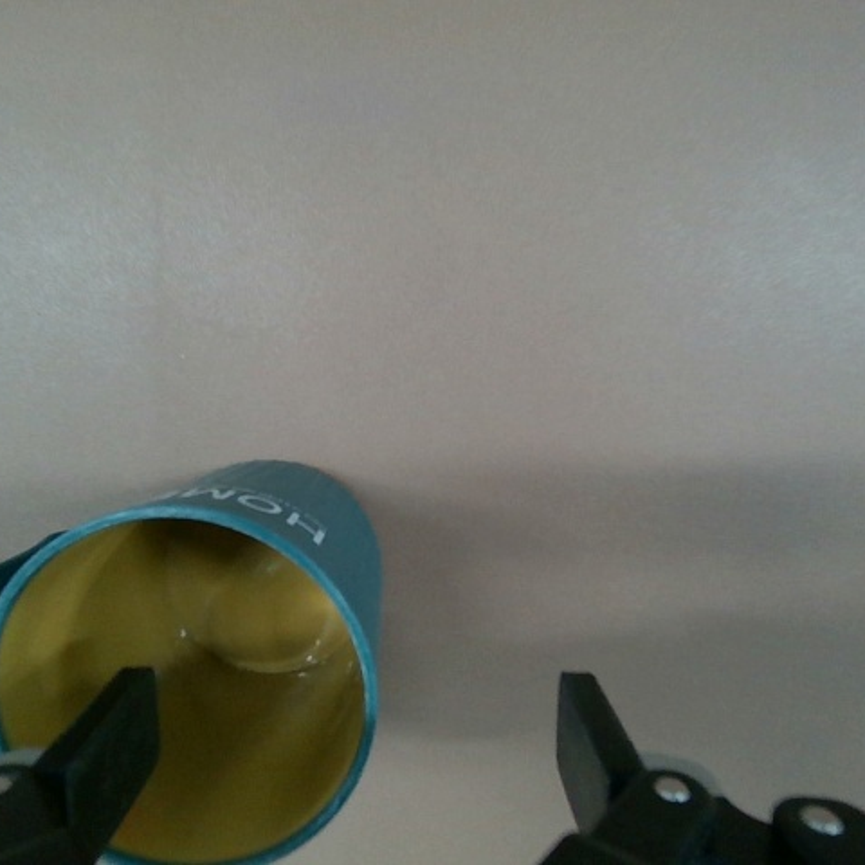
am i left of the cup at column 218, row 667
nope

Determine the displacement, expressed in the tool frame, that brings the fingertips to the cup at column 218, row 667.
left 5.2 cm; down 2.5 cm; forward 6.5 cm

